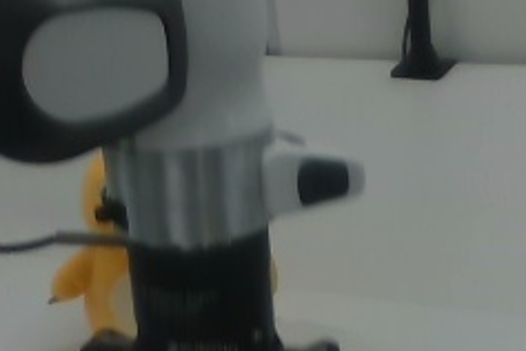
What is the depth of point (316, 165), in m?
0.68
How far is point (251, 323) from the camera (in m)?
0.69
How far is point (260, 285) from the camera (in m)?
0.69
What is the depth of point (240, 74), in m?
0.64
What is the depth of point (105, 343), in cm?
74.1
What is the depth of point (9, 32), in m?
0.56
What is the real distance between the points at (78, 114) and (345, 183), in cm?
17.0
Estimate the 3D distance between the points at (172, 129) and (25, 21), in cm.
10.2
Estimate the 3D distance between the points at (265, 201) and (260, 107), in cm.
4.6
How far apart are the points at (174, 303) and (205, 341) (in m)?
0.03
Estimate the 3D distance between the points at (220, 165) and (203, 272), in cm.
5.6
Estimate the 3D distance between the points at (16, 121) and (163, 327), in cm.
15.4
